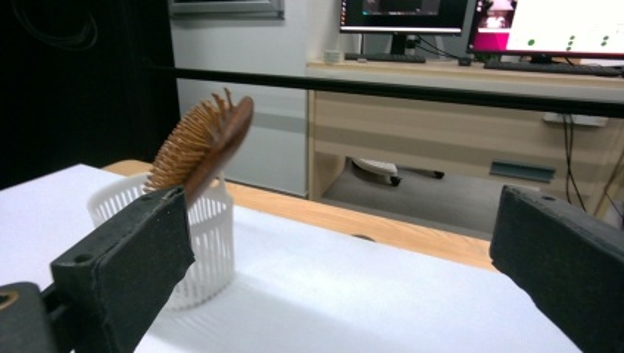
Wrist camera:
In the actual world, the spot at x=427, y=233 is how far from the hairbrush at x=206, y=144 in m?
Answer:
0.36
From where this photo was taken, how far away is the basket in m?
Answer:
0.28
